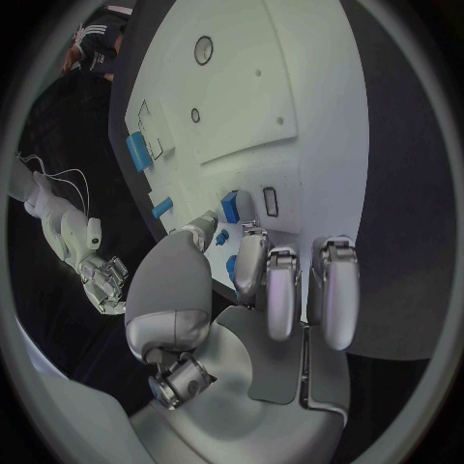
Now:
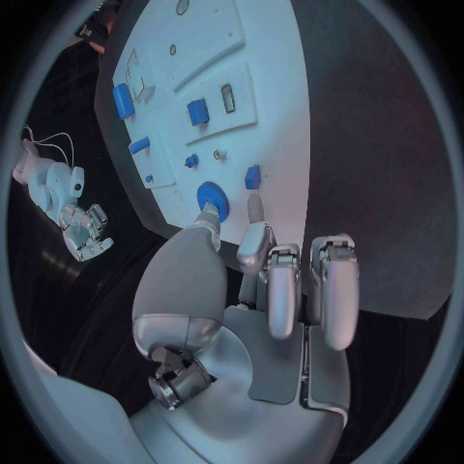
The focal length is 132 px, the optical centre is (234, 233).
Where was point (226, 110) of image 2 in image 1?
[267, 212]
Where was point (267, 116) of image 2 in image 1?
[312, 227]
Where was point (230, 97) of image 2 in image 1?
[273, 201]
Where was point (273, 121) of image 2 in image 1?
[317, 233]
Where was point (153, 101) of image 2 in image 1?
[174, 163]
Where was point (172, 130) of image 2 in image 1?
[199, 202]
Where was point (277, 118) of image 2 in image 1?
[322, 232]
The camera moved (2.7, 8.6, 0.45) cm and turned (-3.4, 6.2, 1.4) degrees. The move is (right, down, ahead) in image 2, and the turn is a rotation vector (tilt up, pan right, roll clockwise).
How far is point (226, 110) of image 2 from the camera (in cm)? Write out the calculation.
Match in image 1: (267, 212)
Lens distortion: too large to triangulate
Depth ≈ 12.3 cm
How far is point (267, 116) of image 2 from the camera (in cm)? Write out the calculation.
Match in image 1: (312, 227)
Lens distortion: too large to triangulate
Depth ≈ 11.6 cm
